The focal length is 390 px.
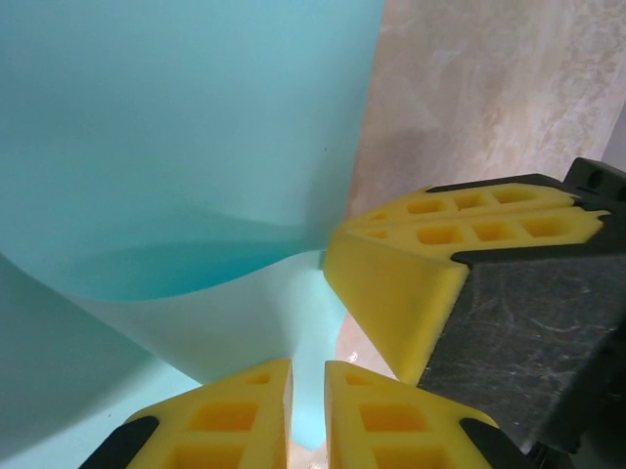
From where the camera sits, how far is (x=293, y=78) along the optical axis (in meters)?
0.09

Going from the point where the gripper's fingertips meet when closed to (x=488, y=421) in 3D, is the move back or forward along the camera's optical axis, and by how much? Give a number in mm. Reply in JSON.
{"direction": "back", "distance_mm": 30}

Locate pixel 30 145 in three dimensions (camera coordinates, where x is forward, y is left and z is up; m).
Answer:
(0.060, 0.044, 0.015)

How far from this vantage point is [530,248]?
0.07m

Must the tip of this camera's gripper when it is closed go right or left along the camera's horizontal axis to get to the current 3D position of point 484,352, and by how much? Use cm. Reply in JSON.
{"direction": "right", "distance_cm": 3.6}

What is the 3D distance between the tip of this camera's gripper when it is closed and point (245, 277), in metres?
0.03

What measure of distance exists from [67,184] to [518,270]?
0.08m

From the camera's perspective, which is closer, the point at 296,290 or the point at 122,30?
the point at 122,30

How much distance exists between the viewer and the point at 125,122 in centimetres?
6.9

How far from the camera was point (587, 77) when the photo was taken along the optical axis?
29.7 cm

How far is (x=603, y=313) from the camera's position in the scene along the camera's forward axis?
7.5cm

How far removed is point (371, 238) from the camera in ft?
0.30

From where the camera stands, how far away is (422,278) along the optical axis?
76mm

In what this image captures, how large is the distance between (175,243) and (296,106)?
0.04m

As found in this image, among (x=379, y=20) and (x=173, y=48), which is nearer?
(x=173, y=48)

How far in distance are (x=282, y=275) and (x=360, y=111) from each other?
0.05 metres

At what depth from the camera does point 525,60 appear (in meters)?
0.20

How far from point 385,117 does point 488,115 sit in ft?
0.29

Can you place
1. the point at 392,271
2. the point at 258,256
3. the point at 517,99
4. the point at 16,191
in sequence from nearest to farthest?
the point at 16,191, the point at 392,271, the point at 258,256, the point at 517,99

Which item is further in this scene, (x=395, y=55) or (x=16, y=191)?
(x=395, y=55)

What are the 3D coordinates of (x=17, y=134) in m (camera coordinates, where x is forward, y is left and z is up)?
(0.059, 0.045, 0.016)

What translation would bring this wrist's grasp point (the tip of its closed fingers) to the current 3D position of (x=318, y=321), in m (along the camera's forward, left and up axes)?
(0.038, -0.003, 0.005)

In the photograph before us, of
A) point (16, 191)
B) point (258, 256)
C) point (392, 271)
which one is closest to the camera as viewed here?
point (16, 191)

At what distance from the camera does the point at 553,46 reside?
21.7cm

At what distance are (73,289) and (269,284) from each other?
4.8cm

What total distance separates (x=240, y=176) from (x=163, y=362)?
0.05 metres

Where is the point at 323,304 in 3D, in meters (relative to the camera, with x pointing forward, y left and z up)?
(0.131, -0.006, -0.023)
